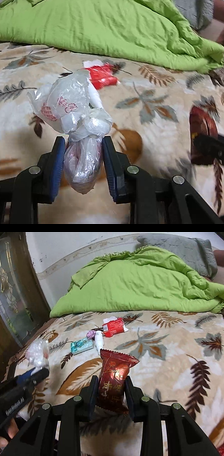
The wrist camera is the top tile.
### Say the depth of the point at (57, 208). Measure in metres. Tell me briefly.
The estimated depth of the point at (57, 208) from the camera is 0.149 metres.

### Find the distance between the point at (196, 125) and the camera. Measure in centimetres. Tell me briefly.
The depth of the point at (196, 125) is 16.2 centimetres.

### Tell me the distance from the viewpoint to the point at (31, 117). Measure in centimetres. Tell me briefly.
The range from the camera to the point at (31, 117) is 24.2 centimetres.

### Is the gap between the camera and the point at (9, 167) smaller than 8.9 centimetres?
no

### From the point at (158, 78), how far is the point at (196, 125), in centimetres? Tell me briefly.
The Euclidean distance from the point at (158, 78) to the point at (196, 125) measures 36.2 centimetres.

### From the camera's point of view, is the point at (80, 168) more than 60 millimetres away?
yes

